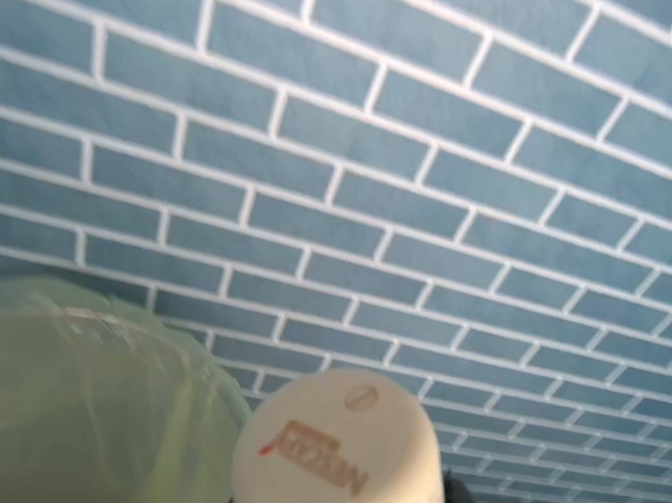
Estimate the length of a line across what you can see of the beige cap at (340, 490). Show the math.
Physical span ≈ 3.2 cm
Edges: (234, 498), (441, 483)
Span in pixels = √((441 - 234)² + (498 - 483)²) = 208 px
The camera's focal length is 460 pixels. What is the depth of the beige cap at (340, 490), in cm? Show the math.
Depth = focal length × physical span / span in pixels = 460 × 3.2 / 208 = 7.1 cm
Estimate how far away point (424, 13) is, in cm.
31.2
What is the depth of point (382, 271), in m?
0.435
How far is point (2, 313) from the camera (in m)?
0.310
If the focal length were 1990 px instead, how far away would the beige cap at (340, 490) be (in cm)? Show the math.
Depth = focal length × physical span / span in pixels = 1990 × 3.2 / 208 = 30.6 cm
